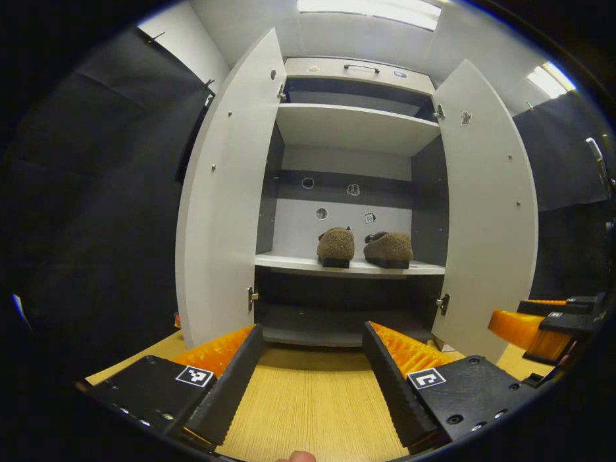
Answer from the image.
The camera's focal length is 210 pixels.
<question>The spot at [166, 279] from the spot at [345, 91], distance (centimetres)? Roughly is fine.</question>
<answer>Around 112 centimetres, point to point.</answer>
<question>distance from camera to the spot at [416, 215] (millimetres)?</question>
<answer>Maybe 664 millimetres.</answer>
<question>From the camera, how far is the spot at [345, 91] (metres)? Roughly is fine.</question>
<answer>Close to 0.54 metres.</answer>
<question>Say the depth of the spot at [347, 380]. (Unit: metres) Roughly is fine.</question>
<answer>About 0.42 metres.</answer>
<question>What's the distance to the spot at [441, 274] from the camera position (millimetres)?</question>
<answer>Maybe 453 millimetres.</answer>
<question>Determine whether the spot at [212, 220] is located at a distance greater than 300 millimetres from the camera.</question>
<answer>No.</answer>
